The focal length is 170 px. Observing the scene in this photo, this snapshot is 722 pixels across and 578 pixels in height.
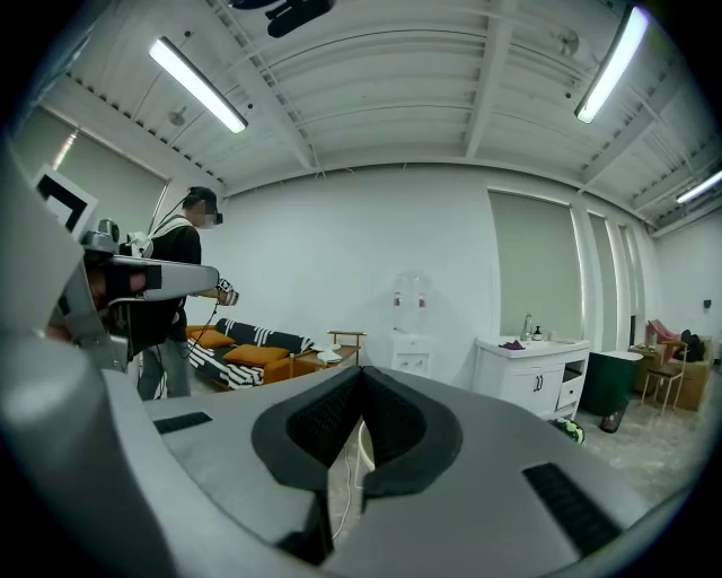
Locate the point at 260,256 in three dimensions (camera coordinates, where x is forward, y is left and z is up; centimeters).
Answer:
(210.4, 138.1, 36.2)

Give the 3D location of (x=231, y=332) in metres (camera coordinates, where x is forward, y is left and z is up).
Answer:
(1.904, 1.727, -0.652)

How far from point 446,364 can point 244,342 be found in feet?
7.364

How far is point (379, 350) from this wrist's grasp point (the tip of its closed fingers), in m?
1.570

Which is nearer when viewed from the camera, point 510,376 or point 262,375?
point 510,376

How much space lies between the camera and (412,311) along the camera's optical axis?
120.2 centimetres

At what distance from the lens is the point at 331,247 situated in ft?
6.080

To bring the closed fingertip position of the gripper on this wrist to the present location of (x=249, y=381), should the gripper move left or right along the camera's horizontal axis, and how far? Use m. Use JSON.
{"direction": "left", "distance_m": 0.875}

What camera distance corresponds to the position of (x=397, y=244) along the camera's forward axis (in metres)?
1.675

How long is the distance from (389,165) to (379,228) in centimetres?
90.6

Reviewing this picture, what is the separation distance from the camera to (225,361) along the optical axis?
127.1 centimetres

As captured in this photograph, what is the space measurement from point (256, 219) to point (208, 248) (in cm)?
134.6

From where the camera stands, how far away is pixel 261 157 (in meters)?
1.845

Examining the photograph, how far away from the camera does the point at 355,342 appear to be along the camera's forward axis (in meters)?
1.628

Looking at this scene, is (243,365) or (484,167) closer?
(243,365)

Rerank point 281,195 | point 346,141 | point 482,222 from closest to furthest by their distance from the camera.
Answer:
point 482,222, point 346,141, point 281,195

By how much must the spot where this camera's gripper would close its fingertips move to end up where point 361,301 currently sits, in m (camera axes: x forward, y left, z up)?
(1.568, -0.004, -0.130)

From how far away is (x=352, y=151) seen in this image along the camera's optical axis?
179.5cm

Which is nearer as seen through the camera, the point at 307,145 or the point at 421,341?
the point at 421,341

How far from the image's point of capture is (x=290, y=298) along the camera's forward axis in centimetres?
187.8

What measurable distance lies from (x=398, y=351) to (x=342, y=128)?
2.243 m

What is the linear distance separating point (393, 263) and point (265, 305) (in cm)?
160.6

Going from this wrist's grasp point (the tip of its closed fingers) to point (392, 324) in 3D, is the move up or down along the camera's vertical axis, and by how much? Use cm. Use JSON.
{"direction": "down", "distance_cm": 33.4}

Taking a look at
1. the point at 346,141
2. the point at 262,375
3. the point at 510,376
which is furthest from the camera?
the point at 346,141

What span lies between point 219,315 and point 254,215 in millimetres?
1647

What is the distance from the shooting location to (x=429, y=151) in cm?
156.6

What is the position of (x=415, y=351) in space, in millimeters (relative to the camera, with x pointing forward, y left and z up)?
(1109, -374, -473)
